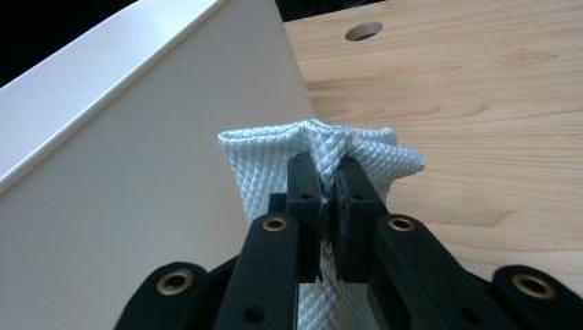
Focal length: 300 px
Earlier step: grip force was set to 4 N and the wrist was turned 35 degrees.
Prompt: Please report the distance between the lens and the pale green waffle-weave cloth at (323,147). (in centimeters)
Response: 10.1 centimeters

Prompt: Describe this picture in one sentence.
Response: A black gripper pinches a pale, textured cloth beside a smooth white object and a light wood-grain surface with a hole in it.

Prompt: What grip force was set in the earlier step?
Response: The grip force was set to 4 N.

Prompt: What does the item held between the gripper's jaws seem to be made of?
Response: Woven fabric

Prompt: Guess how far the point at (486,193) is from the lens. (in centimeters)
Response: 18.7 centimeters

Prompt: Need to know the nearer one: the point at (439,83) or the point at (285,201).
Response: The point at (285,201)

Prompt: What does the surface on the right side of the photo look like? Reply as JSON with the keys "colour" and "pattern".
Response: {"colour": "light tan", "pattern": "wood grain"}

